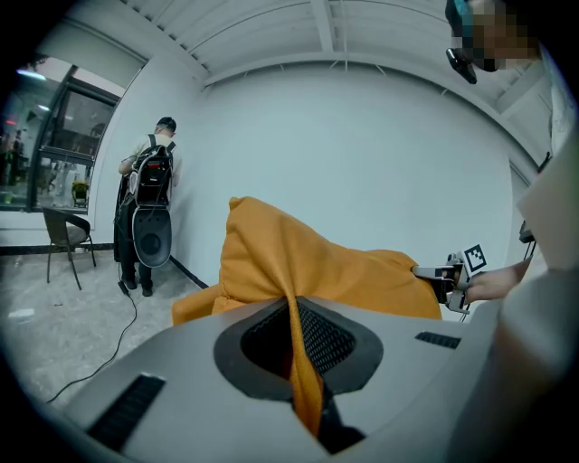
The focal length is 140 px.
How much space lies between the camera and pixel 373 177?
2.665ft

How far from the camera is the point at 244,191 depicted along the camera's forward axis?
3.594ft

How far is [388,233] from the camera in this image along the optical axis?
0.78 meters

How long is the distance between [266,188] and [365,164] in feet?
2.48

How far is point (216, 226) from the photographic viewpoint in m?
1.16

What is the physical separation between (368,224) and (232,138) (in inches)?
58.12

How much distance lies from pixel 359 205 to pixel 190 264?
1697mm

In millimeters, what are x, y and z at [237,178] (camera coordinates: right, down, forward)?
(-480, -480, 1124)

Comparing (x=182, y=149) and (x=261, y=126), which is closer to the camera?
(x=261, y=126)

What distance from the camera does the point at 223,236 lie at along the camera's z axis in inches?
44.71

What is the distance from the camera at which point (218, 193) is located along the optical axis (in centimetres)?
117.7

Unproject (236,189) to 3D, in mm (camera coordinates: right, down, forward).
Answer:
(-480, -376, 1120)

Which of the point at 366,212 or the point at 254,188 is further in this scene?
the point at 254,188

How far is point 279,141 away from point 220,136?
0.77 m

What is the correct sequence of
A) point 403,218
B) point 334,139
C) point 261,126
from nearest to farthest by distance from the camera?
point 403,218, point 334,139, point 261,126

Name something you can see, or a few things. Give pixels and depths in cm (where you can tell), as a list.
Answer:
- white wall (362, 155): 83.1 cm
- person (163, 142)

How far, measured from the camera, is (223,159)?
1186 millimetres

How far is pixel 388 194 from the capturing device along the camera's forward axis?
0.78m
